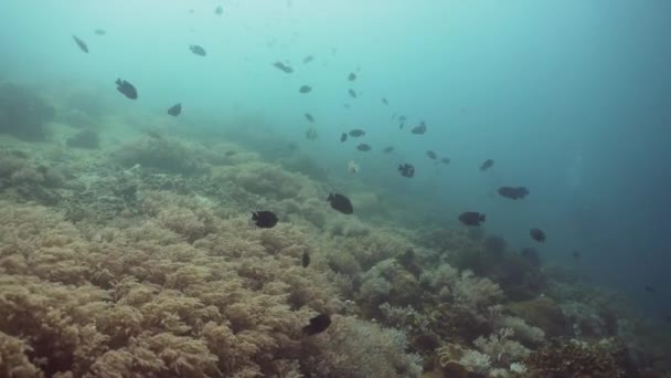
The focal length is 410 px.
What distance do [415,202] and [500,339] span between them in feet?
83.6

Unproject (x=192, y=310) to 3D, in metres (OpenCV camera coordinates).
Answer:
(-1.50, 1.27, 4.33)

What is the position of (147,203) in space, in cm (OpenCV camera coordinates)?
(-424, 34, 927)

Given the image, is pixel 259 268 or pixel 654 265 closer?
pixel 259 268

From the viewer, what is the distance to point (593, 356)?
6949mm

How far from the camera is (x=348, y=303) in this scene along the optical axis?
818 centimetres

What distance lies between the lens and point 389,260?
10227 millimetres

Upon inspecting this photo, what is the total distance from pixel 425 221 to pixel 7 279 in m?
25.1

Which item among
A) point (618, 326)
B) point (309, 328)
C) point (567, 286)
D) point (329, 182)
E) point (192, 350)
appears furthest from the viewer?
point (329, 182)

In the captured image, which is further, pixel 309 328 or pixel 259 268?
pixel 259 268

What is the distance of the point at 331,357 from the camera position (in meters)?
5.16

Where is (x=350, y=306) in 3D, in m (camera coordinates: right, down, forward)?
(0.29, 2.31, 8.09)

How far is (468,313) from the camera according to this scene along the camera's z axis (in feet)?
28.1

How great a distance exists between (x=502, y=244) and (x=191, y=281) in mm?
17686

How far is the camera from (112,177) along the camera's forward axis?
13.9m

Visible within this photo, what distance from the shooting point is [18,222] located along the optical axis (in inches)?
234

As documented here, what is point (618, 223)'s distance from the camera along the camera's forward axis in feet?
224

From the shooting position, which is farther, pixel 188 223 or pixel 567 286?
pixel 567 286

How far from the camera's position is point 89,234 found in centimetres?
608

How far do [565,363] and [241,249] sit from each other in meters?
5.70

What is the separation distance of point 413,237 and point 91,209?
13.9m

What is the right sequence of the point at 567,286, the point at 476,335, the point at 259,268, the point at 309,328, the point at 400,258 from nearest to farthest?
the point at 309,328 → the point at 259,268 → the point at 476,335 → the point at 400,258 → the point at 567,286

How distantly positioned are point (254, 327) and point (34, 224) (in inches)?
147
